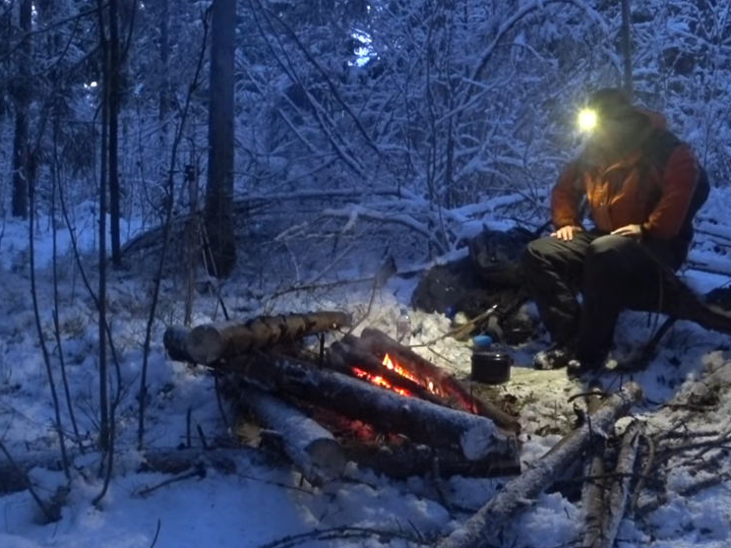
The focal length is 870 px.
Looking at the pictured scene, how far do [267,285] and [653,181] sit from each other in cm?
365

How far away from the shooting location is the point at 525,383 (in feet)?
16.6

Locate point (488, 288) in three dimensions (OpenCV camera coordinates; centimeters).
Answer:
(95, 11, 670)

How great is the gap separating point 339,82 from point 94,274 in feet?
16.0

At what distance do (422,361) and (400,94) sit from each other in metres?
6.76

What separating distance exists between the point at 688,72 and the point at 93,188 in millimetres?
7887

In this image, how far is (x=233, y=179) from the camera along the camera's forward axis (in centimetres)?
984

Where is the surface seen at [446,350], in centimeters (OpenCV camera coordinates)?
(55, 52, 589)

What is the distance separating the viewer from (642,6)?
1023 cm

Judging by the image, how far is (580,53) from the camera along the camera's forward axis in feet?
32.1

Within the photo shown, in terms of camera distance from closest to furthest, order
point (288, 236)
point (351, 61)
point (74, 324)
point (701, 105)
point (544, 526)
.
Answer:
point (544, 526) < point (74, 324) < point (288, 236) < point (701, 105) < point (351, 61)

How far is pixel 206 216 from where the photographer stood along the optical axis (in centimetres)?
893

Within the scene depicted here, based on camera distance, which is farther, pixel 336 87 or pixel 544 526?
pixel 336 87

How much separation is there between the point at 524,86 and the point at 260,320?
685 centimetres

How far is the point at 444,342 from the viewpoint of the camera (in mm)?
6065

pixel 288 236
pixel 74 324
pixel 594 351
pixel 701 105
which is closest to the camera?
pixel 594 351

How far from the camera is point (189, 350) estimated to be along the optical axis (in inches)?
164

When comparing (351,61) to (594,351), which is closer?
(594,351)

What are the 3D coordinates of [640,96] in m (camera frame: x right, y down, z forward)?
(3.39, -2.18, 10.58)

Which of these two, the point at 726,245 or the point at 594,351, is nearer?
the point at 594,351

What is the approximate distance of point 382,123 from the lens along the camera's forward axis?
36.7 ft

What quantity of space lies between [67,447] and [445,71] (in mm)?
7021

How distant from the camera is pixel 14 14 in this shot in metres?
11.9
